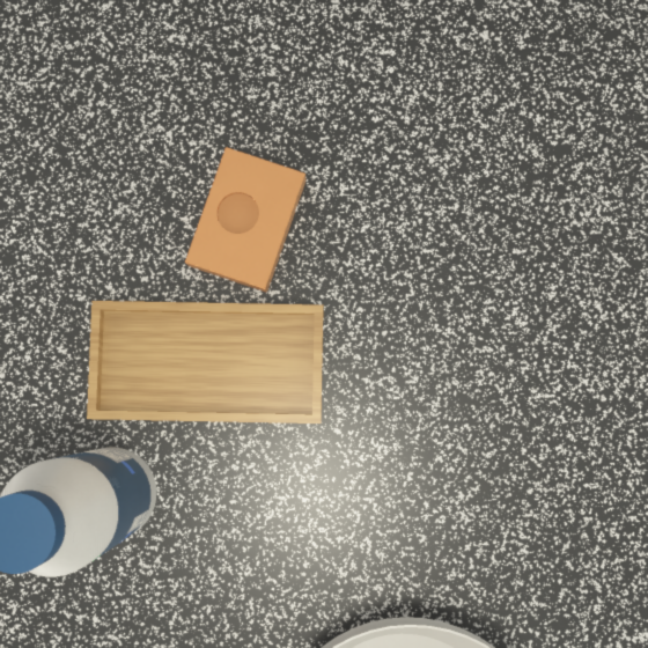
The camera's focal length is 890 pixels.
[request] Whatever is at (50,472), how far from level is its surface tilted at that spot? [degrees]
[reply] 68 deg.
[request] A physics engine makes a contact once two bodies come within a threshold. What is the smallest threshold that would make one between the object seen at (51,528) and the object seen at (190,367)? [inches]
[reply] 0.6 inches.
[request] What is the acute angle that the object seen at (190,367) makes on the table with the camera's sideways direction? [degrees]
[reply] 1 deg.
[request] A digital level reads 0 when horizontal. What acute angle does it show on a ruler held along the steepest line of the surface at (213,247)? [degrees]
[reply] 0 deg.
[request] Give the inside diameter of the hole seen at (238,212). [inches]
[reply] 0.9 inches.
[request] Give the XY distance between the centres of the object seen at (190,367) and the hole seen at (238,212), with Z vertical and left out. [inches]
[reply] 3.2 inches.
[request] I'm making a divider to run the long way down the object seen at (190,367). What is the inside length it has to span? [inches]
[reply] 4.5 inches.
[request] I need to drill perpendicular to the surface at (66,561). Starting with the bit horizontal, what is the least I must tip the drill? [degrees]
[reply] 22 deg.
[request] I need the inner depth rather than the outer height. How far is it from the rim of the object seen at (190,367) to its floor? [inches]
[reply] 0.3 inches.
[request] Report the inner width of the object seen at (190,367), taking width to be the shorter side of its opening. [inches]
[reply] 2.1 inches.
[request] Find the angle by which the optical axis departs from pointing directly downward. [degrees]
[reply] 5 deg.
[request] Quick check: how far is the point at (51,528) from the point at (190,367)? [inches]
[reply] 6.2 inches.
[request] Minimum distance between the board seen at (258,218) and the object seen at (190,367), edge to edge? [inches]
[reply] 0.3 inches.
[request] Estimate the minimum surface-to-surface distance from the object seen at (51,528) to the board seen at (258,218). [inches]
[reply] 4.2 inches.
